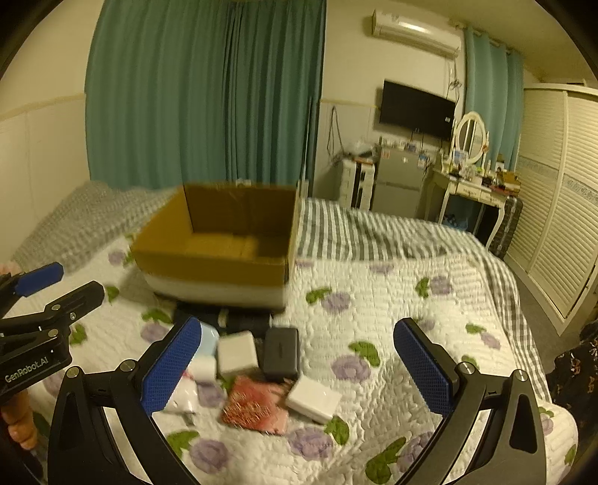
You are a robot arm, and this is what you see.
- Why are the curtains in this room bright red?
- They aren't red; the curtains are a blue-green teal colour.
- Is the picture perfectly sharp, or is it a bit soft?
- It is a bit soft and grainy, with dark corners around the edge.
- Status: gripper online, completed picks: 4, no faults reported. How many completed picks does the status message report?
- 4 picks
- The spot at (x=218, y=376) closer than 50 centimetres to the lens?
- yes
- How far back is the spot at (x=427, y=80) relative to the spot at (x=127, y=309), as seen by the camera? No need to be exact. Don't use digits.
- one hundred eighteen centimetres
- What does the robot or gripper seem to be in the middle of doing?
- It seems to be getting ready to pick up small items and perhaps pack them away.
- Checking: how far is the bed @ (x=392, y=299) from my camera right now? No need to be exact. Don't use digits.
- thirty-five centimetres
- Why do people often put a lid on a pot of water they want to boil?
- The lid keeps heat in, so the water boils faster.
- distance camera the spot at (x=205, y=145)
No need to be exact. Don't use digits.
- one hundred seventy-five centimetres
